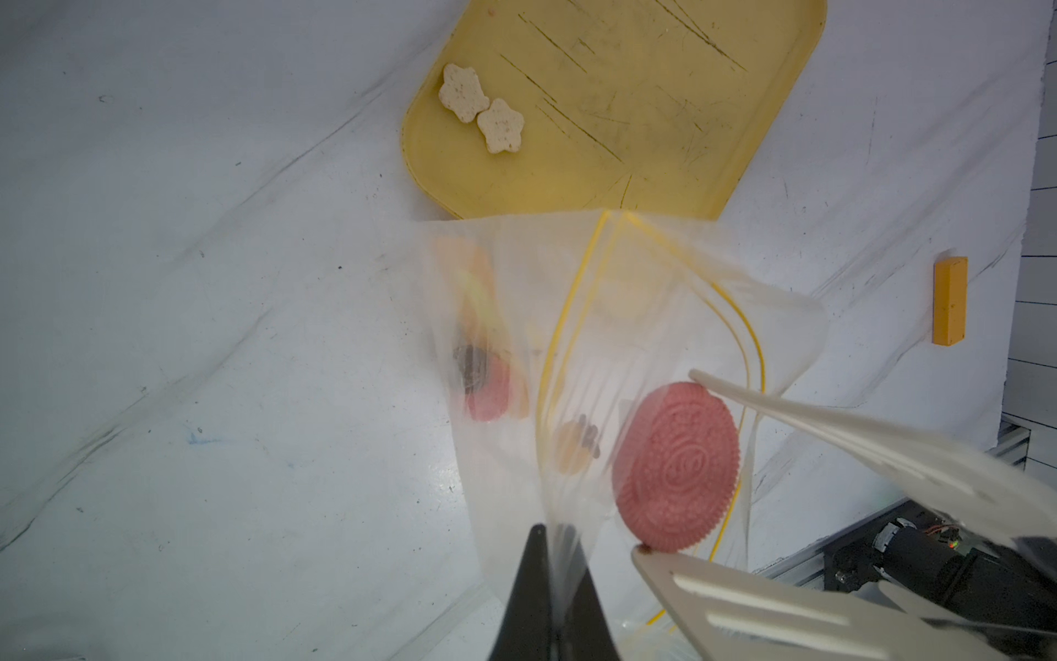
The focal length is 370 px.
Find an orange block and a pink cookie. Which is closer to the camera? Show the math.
Orange block: pixel (952, 269), depth ≈ 39.4 cm
Pink cookie: pixel (677, 460), depth ≈ 10.1 cm
Comparison: 10.1 < 39.4
Closer to the camera: pink cookie
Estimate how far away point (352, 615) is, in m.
0.27
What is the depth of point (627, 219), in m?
0.28
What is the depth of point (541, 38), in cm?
24.0
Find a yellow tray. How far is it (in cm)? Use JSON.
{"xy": [647, 88], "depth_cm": 26.9}
